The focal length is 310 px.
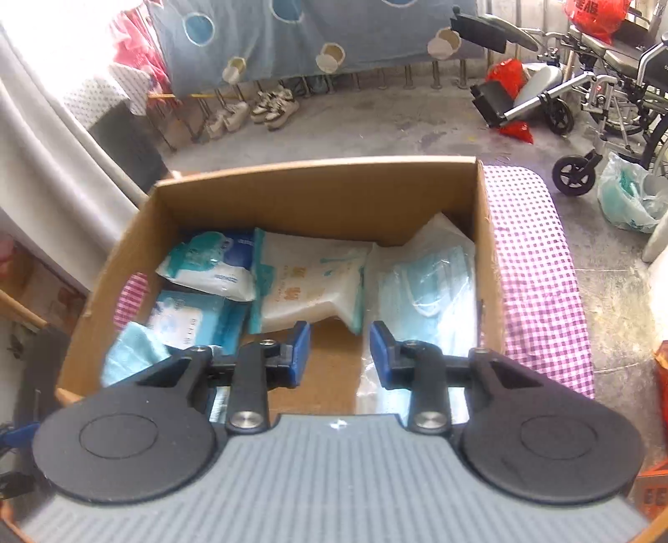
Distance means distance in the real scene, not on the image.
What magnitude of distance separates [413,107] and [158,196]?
1.339 m

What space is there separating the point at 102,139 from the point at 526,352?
158.9cm

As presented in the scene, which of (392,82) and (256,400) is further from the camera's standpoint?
(392,82)

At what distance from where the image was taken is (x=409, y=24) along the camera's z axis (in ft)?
3.752

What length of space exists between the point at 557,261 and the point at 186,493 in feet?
1.205

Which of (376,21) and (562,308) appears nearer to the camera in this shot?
(562,308)

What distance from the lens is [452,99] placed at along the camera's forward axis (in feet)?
4.380

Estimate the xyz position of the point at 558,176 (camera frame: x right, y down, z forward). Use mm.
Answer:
(775, -290, 863)

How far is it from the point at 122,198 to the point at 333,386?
119.2 centimetres

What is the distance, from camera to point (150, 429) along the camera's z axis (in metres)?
0.051

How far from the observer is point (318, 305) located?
0.290 metres

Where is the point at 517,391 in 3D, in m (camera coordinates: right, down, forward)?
(0.046, 0.034, 0.065)

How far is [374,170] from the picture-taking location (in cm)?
26.7

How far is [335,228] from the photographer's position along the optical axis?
338 millimetres

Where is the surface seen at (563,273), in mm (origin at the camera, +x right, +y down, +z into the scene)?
(246, 16, 274)

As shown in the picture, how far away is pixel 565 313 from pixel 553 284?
1.38 inches

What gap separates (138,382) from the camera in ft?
0.237

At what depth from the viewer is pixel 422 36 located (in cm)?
118.9

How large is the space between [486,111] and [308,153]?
0.786 m

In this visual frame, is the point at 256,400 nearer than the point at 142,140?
Yes

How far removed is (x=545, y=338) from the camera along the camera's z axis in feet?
0.802

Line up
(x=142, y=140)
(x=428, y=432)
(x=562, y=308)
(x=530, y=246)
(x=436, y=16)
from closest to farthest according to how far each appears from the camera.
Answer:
(x=428, y=432), (x=562, y=308), (x=530, y=246), (x=436, y=16), (x=142, y=140)

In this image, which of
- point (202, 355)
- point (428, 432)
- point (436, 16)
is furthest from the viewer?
point (436, 16)
